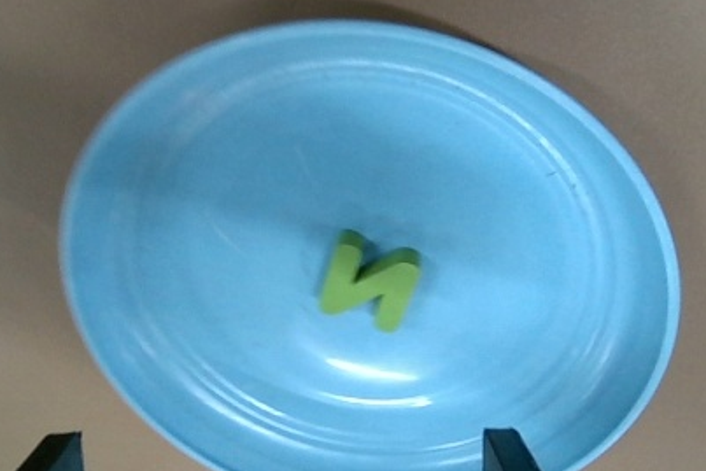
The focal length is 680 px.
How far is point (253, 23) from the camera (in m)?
0.202
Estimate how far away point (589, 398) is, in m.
0.233
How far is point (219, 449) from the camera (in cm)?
26.9
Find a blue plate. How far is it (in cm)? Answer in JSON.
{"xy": [282, 137], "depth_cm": 21.4}
